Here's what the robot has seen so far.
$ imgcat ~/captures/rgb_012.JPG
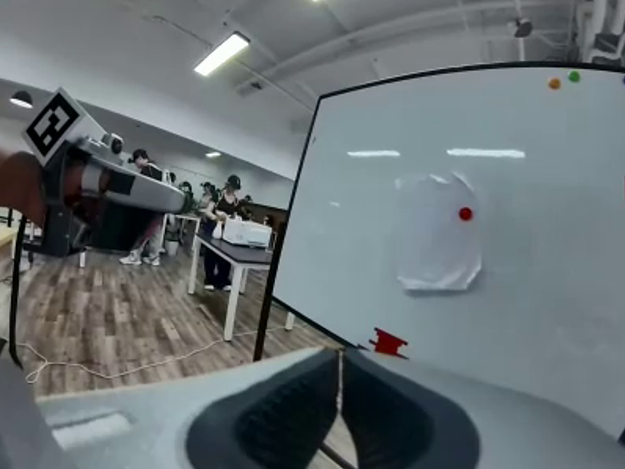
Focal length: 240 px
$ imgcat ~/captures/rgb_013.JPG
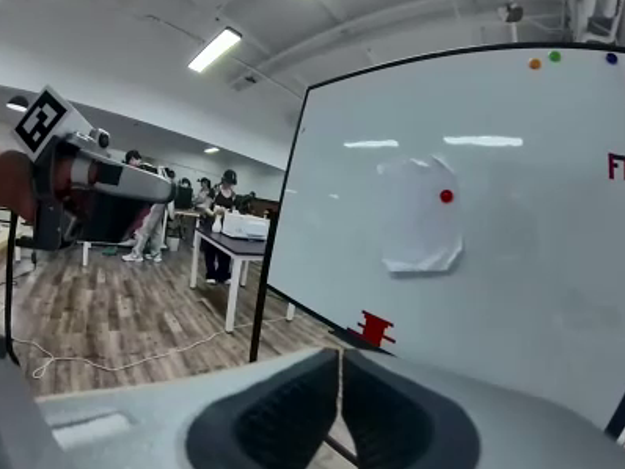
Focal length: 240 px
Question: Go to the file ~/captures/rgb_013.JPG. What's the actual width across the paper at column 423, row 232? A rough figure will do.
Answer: 21 cm.

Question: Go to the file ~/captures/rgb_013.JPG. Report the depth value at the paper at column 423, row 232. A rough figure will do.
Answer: 59 cm.

